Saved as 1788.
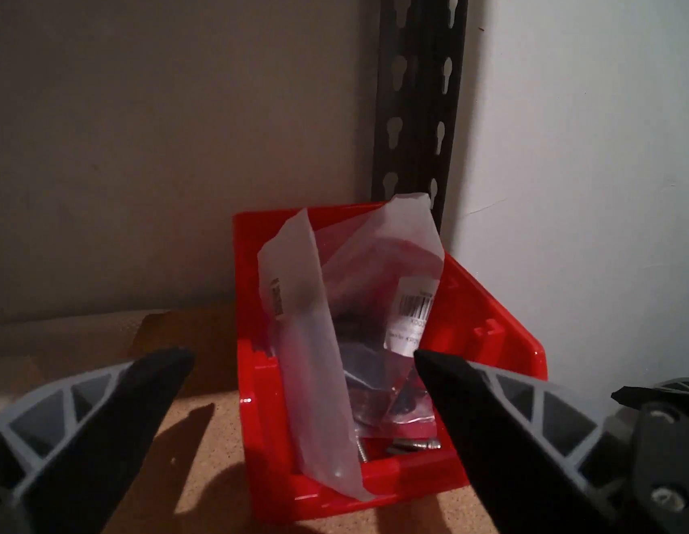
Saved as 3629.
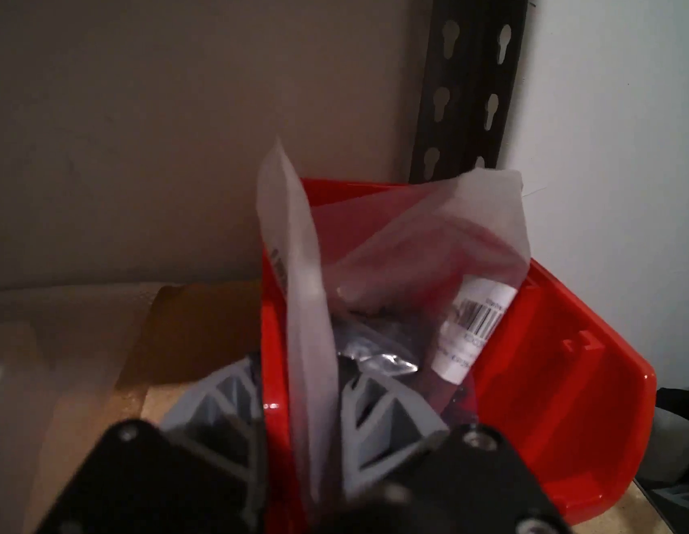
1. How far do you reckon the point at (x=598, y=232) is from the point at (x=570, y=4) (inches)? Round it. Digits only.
8
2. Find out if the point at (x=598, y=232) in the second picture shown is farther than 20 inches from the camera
no
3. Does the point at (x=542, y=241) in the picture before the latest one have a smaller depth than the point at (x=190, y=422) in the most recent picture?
no
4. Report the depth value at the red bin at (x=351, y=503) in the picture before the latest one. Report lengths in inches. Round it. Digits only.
5
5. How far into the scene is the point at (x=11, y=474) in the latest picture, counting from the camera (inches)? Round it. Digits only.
3
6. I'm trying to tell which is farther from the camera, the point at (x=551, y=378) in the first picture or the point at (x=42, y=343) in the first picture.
point at (x=551, y=378) in the first picture
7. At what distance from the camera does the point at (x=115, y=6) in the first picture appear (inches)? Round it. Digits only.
7
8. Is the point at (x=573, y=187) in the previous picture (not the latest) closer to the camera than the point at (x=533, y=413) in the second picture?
no
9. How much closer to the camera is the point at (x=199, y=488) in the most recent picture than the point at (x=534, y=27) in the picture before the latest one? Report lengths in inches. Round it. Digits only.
8
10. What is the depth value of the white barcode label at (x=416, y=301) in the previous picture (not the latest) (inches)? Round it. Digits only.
6
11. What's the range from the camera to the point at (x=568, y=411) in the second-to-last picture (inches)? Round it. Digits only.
3
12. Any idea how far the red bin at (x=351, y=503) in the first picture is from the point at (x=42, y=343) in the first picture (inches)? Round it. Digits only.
7
